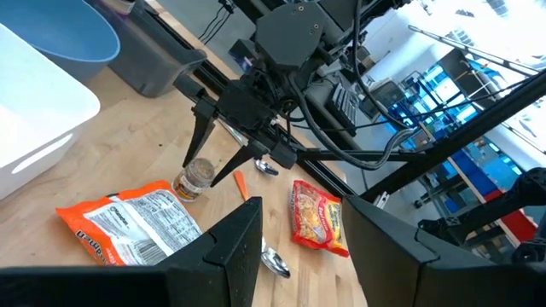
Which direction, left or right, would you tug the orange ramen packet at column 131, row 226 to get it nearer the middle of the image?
right
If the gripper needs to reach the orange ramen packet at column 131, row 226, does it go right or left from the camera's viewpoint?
left
